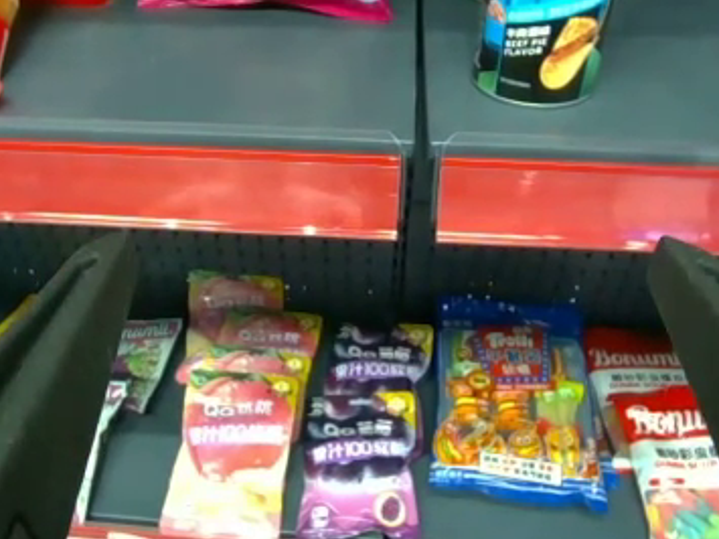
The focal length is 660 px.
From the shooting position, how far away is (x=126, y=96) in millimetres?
343

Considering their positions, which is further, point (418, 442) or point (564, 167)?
point (418, 442)

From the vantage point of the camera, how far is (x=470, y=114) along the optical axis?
0.33 meters

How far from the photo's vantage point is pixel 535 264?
731mm

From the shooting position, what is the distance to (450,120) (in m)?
0.33

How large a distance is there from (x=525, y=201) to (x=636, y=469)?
1.389 ft

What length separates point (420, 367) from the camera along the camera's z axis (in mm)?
691

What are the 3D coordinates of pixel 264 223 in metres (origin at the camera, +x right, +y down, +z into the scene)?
(-0.044, -0.021, 0.314)

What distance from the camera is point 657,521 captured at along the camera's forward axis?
588 millimetres

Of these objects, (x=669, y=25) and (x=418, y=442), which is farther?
(x=418, y=442)

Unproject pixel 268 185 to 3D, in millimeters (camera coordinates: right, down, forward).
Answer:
(-42, -39, 308)

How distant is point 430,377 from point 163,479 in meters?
0.29

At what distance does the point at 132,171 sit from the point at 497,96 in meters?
0.19

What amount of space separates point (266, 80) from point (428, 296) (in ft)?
1.44

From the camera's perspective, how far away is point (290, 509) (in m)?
0.60

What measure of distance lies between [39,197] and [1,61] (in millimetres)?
99

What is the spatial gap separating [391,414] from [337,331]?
0.424 ft

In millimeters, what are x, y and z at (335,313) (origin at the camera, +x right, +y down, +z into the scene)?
(-26, 52, 772)

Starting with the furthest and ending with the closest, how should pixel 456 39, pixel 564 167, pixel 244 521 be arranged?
pixel 244 521
pixel 456 39
pixel 564 167

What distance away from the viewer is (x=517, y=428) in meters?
0.63

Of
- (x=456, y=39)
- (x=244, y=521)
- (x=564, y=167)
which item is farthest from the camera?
(x=244, y=521)

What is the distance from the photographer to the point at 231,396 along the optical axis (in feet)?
2.13
